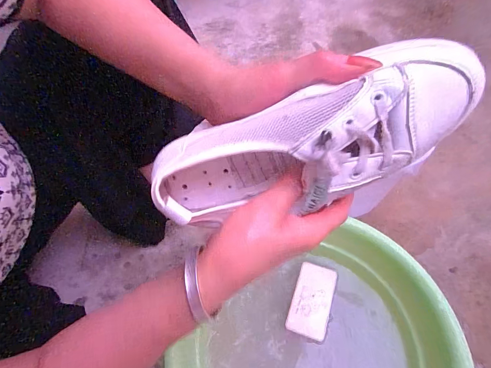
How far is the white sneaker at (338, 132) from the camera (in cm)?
20.5
